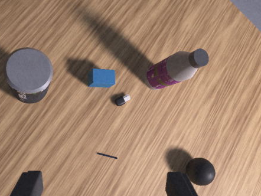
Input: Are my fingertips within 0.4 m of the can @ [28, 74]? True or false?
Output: true
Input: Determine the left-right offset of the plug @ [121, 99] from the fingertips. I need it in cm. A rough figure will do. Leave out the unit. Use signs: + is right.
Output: +3
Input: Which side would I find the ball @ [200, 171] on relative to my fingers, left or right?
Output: right
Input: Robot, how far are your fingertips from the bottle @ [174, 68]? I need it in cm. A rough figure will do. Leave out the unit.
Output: 30
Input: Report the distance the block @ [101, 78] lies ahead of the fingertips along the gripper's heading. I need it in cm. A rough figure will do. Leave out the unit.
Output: 29
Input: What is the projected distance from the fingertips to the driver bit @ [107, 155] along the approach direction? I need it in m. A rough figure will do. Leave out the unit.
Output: 0.26
